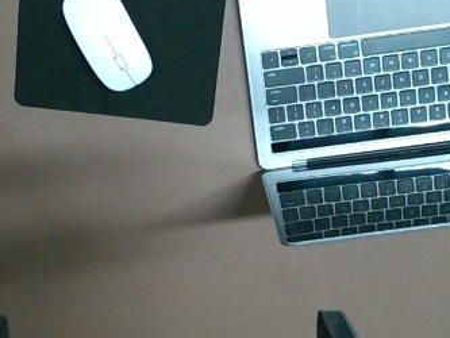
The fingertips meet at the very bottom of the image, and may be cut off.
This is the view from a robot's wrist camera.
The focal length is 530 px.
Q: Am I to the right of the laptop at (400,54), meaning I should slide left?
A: no
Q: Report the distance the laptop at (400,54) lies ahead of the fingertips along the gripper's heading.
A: about 358 mm
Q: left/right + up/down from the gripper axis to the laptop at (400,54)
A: right 207 mm and up 103 mm
